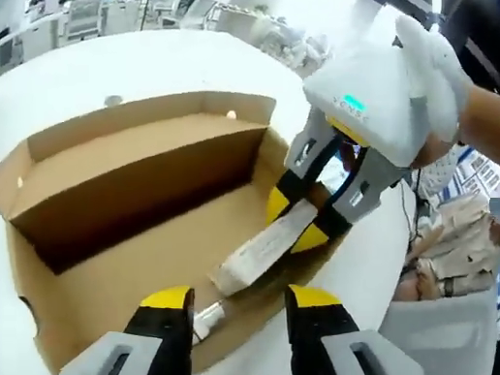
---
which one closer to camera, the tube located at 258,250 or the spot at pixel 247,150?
Of the tube located at 258,250 and the spot at pixel 247,150, the shallower in depth is the tube located at 258,250.
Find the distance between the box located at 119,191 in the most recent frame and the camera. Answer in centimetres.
The image puts the box located at 119,191 in the most recent frame at a depth of 15.5 centimeters.
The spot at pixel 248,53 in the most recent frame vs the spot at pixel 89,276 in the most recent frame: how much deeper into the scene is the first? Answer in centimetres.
The spot at pixel 248,53 in the most recent frame sits deeper in the scene than the spot at pixel 89,276 in the most recent frame, by 56.2 centimeters.
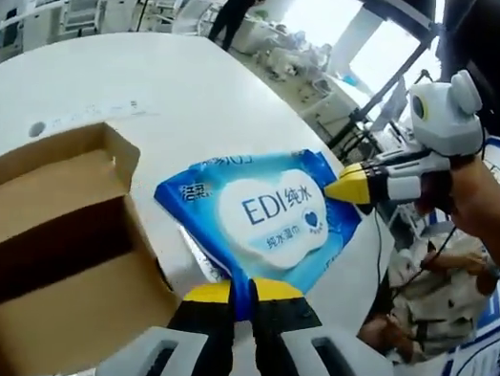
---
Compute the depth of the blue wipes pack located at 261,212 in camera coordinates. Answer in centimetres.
The image puts the blue wipes pack located at 261,212 at a depth of 13.8 centimeters.
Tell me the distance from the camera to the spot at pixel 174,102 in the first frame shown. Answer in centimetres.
Relative to the camera, the spot at pixel 174,102 in the first frame shown sits at a depth of 29.4 centimeters.
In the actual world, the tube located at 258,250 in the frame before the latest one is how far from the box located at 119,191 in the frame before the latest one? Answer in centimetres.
The Euclidean distance from the tube located at 258,250 in the frame before the latest one to the box located at 119,191 in the frame before the latest one measures 13.2 centimeters.
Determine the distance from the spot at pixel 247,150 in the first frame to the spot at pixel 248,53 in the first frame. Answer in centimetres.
The segment joining the spot at pixel 247,150 in the first frame and the spot at pixel 248,53 in the first frame has a length of 67.7 centimeters.
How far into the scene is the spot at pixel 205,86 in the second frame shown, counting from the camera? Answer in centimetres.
From where the picture was taken, the spot at pixel 205,86 in the second frame shown is about 47.8 centimeters away.
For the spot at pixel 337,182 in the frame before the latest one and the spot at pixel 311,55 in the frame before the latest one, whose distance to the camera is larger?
Between the spot at pixel 337,182 in the frame before the latest one and the spot at pixel 311,55 in the frame before the latest one, the greater distance from the camera belongs to the spot at pixel 311,55 in the frame before the latest one.
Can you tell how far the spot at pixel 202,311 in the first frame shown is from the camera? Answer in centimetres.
The spot at pixel 202,311 in the first frame shown appears at a camera distance of 15.5 centimeters.
